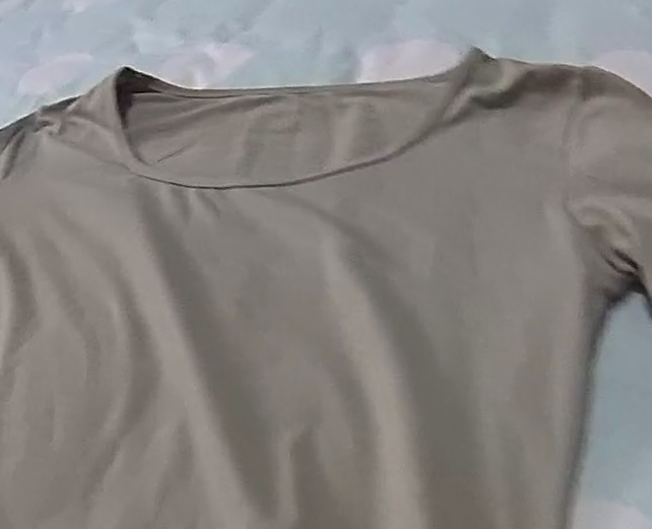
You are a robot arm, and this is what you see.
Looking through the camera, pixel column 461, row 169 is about 40.3 centimetres away.
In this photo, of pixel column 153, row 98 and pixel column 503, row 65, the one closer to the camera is pixel column 503, row 65.
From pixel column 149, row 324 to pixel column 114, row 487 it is 9.1 centimetres.
